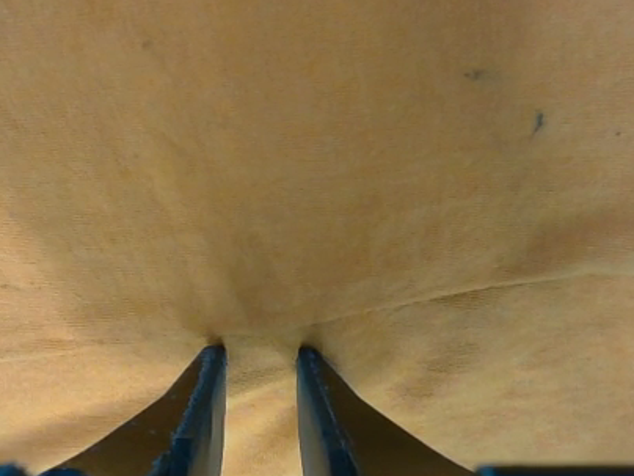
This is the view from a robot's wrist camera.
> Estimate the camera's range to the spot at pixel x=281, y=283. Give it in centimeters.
Somewhere near 12.9 cm.
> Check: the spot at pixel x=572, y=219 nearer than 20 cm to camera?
Yes
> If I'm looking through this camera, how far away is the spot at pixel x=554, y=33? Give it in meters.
Approximately 0.101 m.
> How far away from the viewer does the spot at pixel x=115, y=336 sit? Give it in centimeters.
I'd estimate 14.0 cm.
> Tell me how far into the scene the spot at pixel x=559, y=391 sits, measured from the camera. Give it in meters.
I'd say 0.147 m.
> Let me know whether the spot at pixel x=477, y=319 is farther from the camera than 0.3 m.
No
